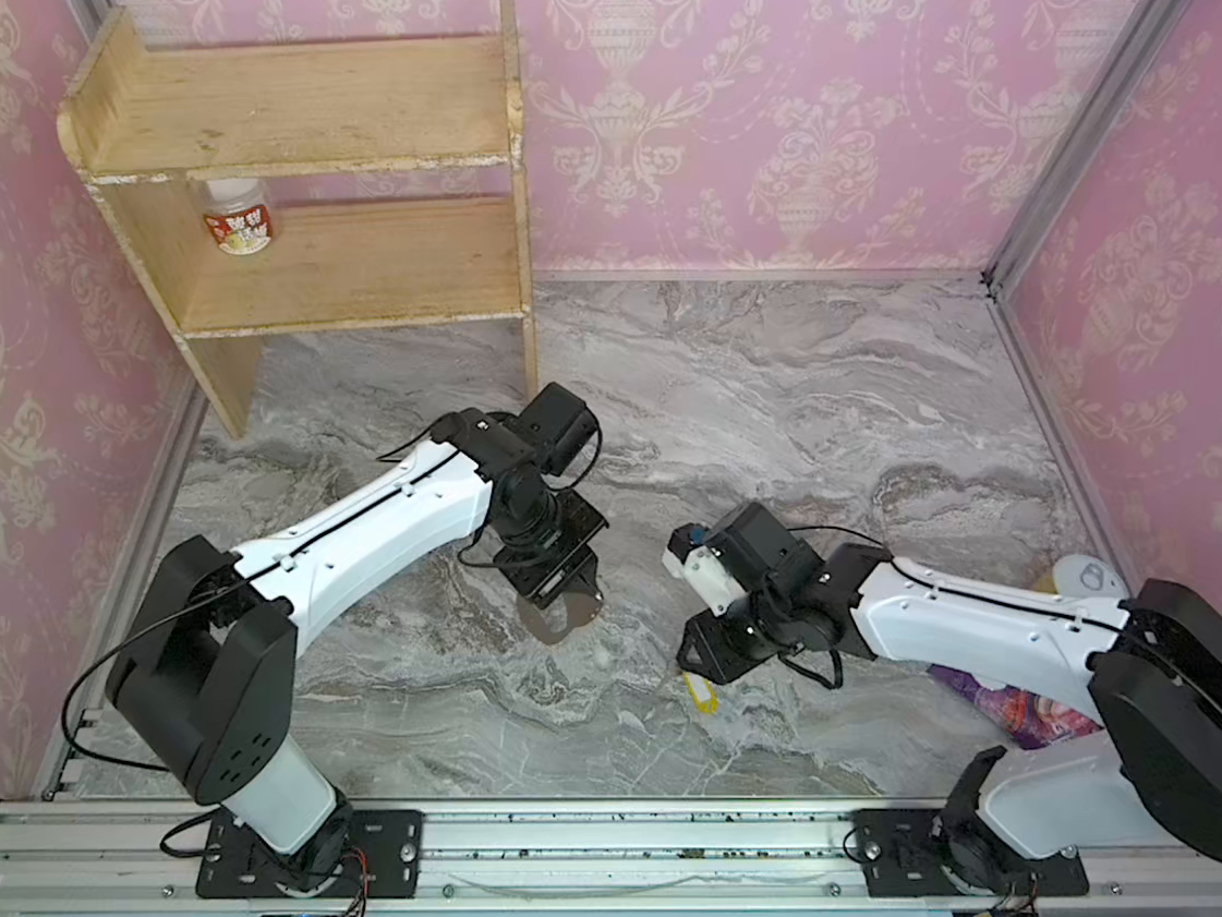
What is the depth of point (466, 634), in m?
0.883
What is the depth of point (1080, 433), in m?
1.087
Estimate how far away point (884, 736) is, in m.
0.817
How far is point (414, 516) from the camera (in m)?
0.534
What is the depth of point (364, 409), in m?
1.079
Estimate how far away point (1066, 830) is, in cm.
57.4
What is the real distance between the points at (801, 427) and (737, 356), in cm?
14.2
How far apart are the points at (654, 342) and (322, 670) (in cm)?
60.6
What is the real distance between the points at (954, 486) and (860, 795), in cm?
39.1
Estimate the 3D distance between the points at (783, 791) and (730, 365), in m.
0.539
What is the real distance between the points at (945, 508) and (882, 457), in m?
0.094
